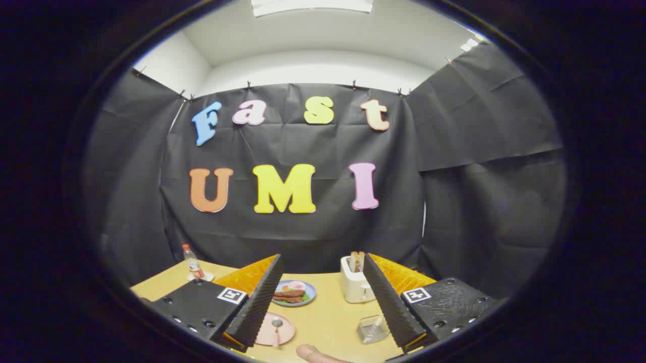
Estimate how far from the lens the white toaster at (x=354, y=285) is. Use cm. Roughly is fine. 44 centimetres.
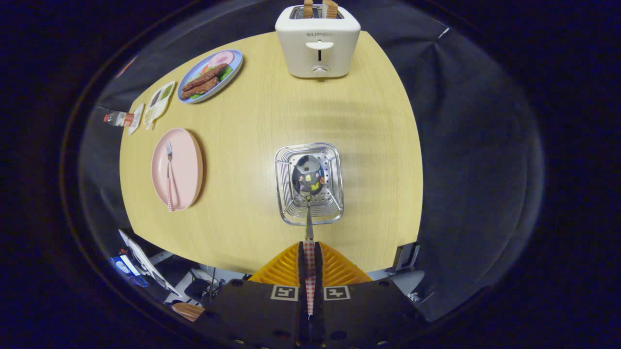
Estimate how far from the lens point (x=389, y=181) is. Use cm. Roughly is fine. 28 centimetres.
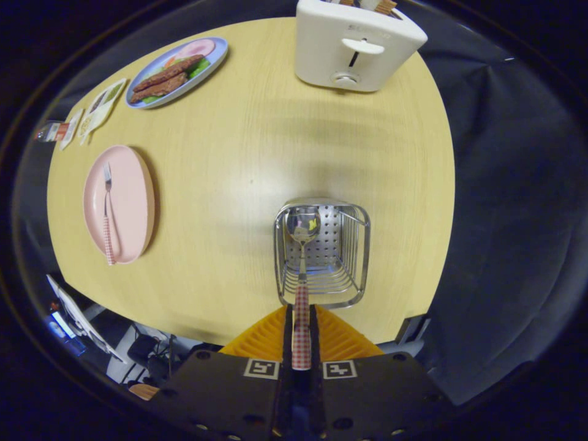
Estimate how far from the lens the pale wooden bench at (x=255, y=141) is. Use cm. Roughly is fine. 24 centimetres.
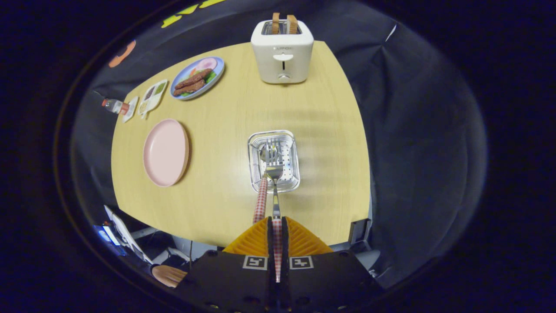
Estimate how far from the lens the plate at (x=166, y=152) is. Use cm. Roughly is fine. 31 centimetres.
